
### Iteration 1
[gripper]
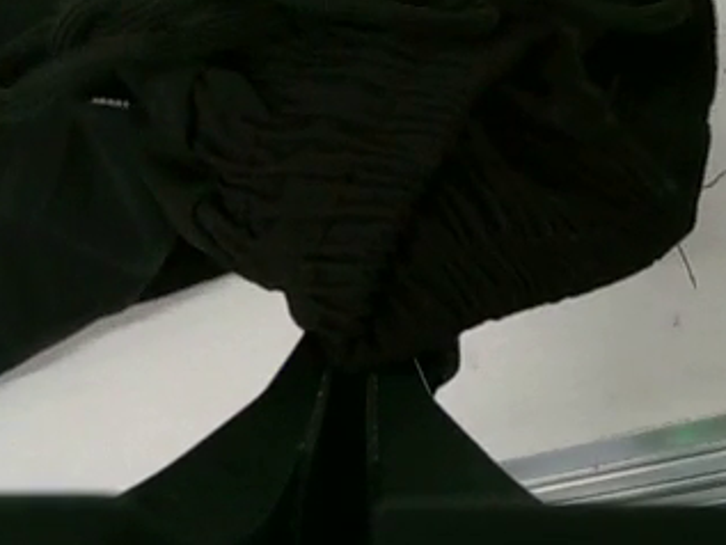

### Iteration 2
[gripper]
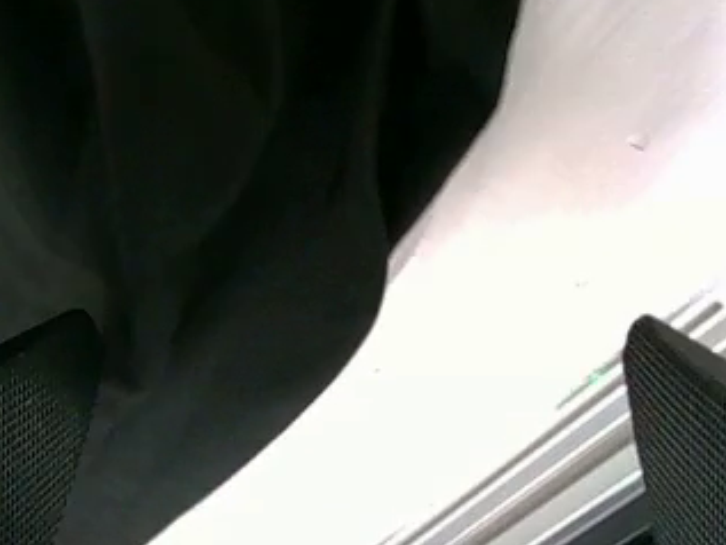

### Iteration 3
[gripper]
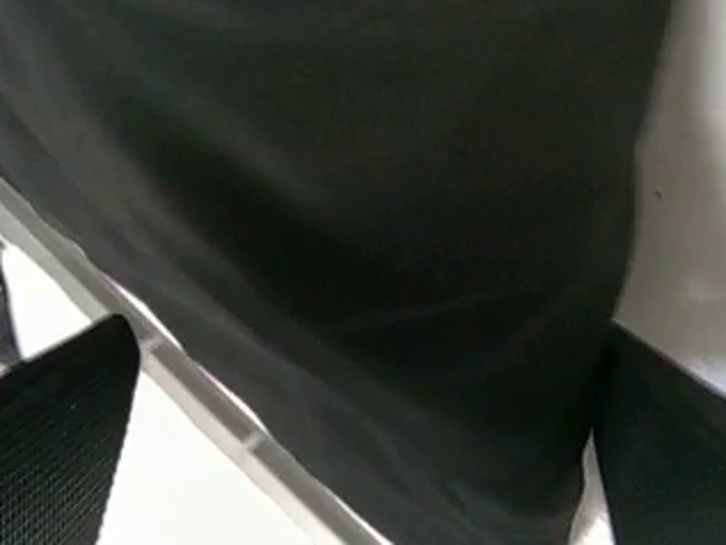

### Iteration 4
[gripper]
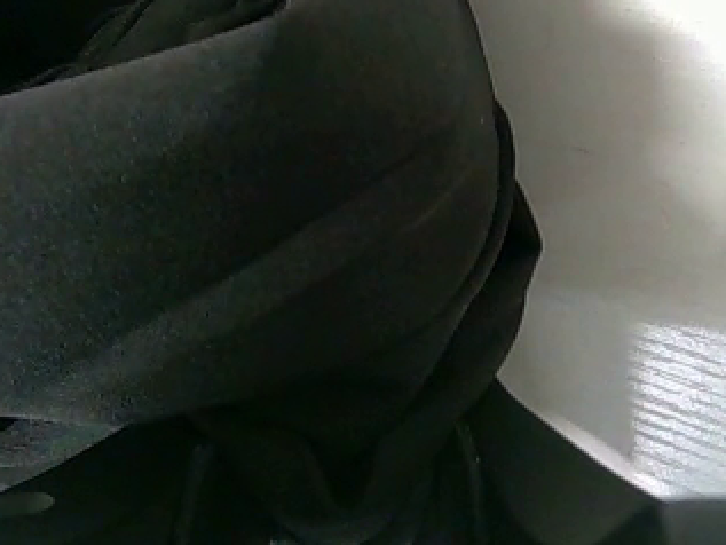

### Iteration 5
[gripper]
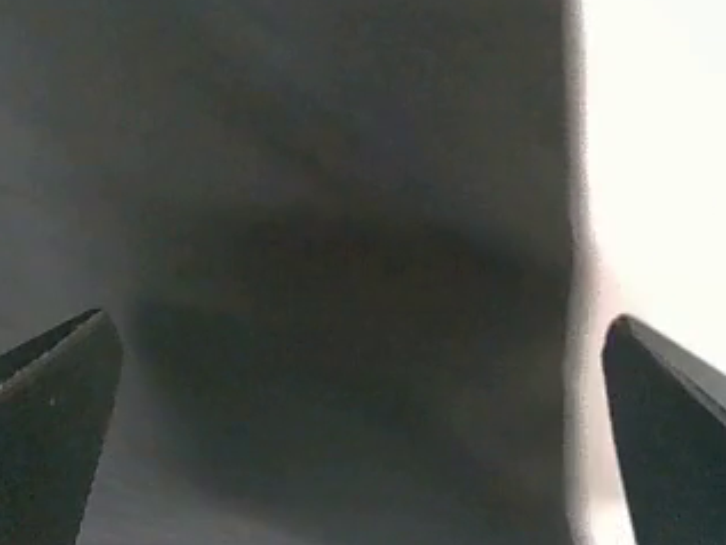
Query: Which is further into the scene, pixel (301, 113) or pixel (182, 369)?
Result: Pixel (182, 369)
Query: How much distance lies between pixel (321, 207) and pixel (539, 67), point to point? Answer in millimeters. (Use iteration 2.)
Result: About 49 mm
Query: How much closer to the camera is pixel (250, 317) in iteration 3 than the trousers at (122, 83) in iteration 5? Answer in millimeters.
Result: 65 mm
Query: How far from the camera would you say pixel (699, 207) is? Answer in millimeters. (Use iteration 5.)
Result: About 184 mm
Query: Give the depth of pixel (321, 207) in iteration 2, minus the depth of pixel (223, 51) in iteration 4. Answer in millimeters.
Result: 94 mm
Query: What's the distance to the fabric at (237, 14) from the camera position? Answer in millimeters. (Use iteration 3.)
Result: About 106 mm
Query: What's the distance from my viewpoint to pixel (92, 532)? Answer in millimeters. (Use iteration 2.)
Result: About 248 mm
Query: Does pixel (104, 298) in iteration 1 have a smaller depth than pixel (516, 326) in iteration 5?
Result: No
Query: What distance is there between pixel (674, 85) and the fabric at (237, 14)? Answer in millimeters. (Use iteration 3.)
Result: About 54 mm
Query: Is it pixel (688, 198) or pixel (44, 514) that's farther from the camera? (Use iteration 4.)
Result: Pixel (688, 198)
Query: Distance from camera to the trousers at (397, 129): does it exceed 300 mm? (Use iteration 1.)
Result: No
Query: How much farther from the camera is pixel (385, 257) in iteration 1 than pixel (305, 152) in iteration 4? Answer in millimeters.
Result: 52 mm
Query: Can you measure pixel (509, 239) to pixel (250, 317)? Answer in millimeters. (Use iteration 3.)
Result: About 40 mm
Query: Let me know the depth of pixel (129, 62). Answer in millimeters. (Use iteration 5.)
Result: About 194 mm
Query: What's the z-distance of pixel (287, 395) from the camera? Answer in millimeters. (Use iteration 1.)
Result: About 107 mm
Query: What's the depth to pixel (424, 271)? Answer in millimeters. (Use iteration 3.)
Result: About 122 mm
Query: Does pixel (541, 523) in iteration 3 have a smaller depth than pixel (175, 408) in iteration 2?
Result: Yes
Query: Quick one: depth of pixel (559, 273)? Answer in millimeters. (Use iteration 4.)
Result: About 117 mm
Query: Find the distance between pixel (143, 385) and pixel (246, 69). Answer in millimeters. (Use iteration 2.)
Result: About 78 mm
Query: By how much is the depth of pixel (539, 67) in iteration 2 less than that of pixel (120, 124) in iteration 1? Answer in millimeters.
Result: 199 mm
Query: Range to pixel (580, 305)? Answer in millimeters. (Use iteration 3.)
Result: About 127 mm
